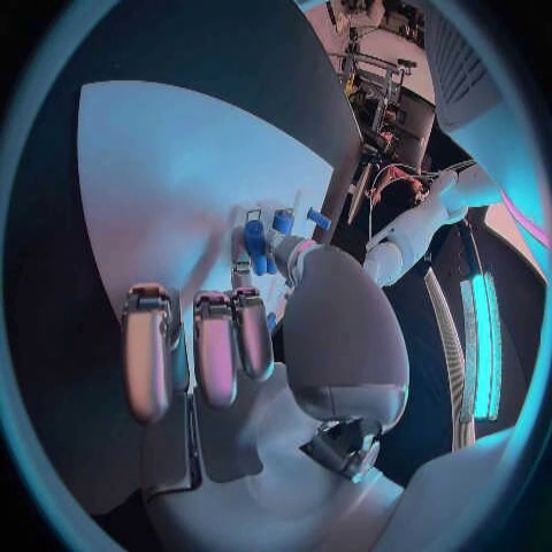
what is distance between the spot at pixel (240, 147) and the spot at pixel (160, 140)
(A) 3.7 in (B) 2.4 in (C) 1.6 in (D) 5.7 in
B

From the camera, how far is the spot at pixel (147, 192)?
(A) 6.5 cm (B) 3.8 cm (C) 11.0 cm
A

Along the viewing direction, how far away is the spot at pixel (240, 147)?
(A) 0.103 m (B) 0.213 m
A

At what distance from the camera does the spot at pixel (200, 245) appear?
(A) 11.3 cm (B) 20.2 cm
A

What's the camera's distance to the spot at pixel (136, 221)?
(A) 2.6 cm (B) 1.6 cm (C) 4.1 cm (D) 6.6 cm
D

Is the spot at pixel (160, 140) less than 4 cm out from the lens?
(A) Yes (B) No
B

